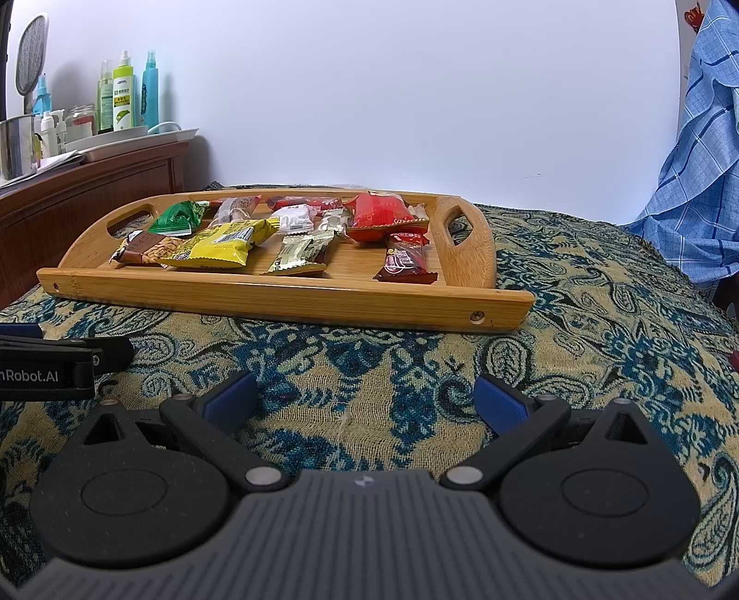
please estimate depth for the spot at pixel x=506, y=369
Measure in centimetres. approx. 16.2 cm
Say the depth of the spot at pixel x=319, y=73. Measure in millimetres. approx. 537 mm
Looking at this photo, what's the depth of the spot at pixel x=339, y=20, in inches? approx. 18.9 in
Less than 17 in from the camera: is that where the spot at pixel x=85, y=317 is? yep
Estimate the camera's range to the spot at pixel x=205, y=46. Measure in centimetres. approx. 52.3 cm
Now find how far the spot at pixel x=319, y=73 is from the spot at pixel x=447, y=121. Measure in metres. approx. 0.252 m
